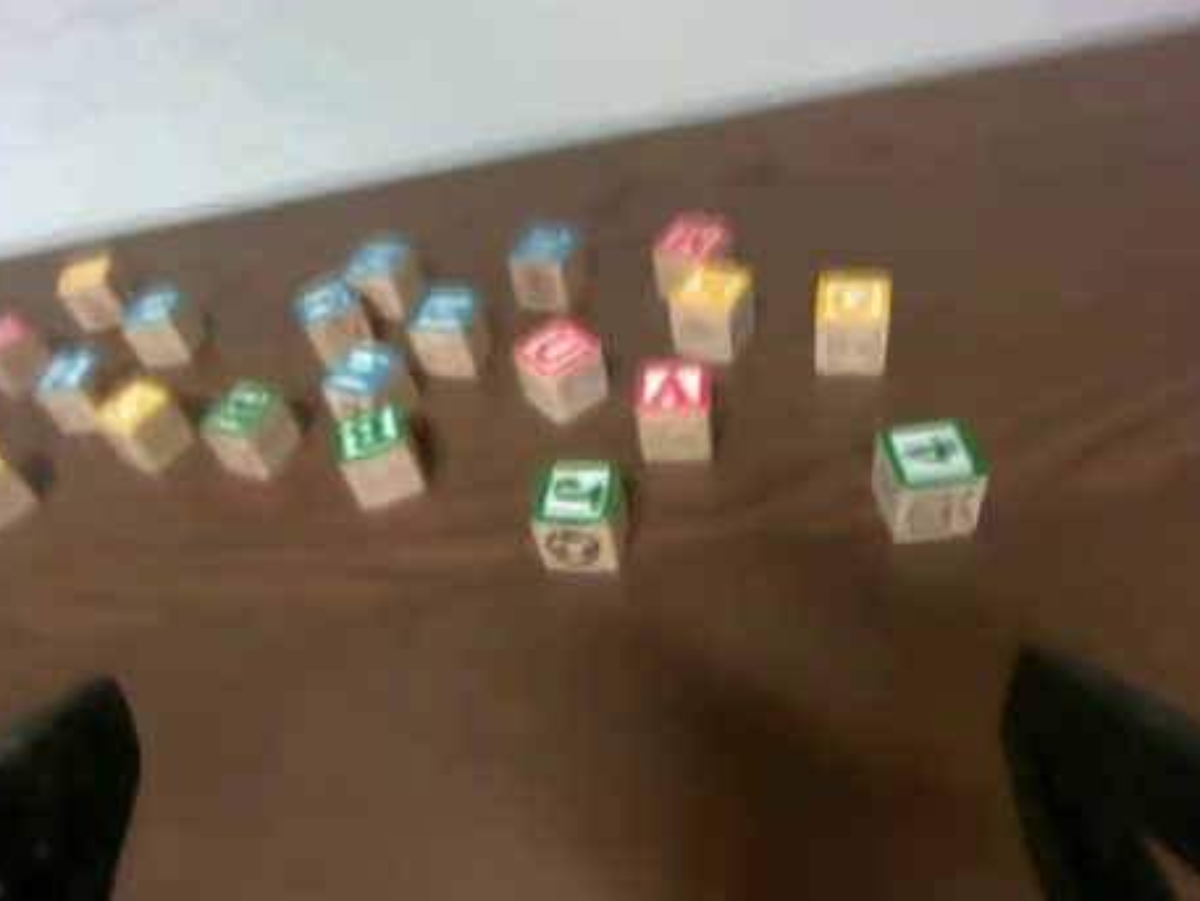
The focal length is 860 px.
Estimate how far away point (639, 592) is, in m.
0.324
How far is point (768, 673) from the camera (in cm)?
29.1
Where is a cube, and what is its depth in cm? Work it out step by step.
Position in the image: (560, 350)
Edge pixels: (540, 330), (585, 407)
Size in pixels = √((585 − 540)² + (407 − 330)²) = 89 px
Actual size ≈ 4.1 cm
Depth = focal length × actual size ÷ size in pixels = 860 × 4.1 ÷ 89 = 39.6 cm
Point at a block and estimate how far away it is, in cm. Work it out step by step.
Position in the image: (928, 463)
Edge pixels: (921, 422), (937, 537)
Size in pixels = √((937 − 921)² + (537 − 422)²) = 116 px
Actual size ≈ 4.2 cm
Depth = focal length × actual size ÷ size in pixels = 860 × 4.2 ÷ 116 = 31.1 cm
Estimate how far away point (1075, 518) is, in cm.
30.9
